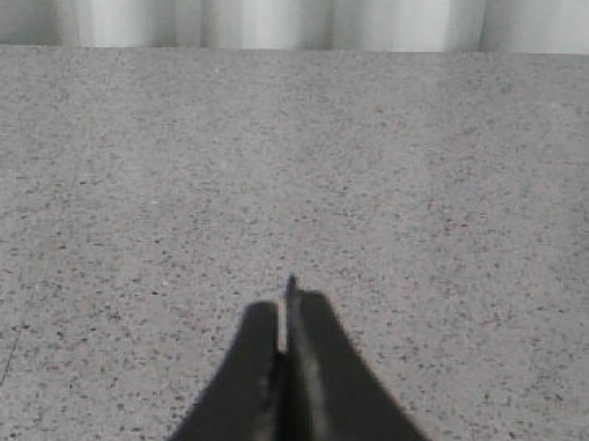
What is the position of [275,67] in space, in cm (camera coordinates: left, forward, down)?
(1.5, 64.2, -12.4)

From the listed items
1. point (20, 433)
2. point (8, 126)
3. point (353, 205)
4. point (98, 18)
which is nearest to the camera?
point (20, 433)

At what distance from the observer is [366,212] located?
1.570 ft

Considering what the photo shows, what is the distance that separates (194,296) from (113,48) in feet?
1.064

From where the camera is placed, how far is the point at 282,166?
0.516m

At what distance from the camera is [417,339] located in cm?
39.4

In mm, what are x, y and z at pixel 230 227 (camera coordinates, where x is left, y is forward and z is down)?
(37, 458, 4)

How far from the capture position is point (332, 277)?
16.83 inches

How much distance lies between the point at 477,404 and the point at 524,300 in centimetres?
8.0

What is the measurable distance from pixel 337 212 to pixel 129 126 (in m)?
0.169

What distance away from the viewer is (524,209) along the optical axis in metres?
0.491

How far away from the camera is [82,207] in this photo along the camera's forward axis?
18.38 inches

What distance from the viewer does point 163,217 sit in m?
0.464

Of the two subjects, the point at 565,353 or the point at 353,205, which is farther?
the point at 353,205

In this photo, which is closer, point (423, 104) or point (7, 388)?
point (7, 388)

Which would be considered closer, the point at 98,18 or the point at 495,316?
the point at 495,316

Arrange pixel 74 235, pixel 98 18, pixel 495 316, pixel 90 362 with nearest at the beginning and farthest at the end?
1. pixel 90 362
2. pixel 495 316
3. pixel 74 235
4. pixel 98 18

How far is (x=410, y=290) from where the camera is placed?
423 millimetres

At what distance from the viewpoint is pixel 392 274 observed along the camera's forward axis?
433 millimetres

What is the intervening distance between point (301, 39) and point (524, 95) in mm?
190

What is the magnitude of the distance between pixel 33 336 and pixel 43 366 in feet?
0.068

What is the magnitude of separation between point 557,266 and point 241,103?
0.254 meters

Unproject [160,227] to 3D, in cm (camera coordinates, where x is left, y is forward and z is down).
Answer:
(7.6, 45.5, 0.4)
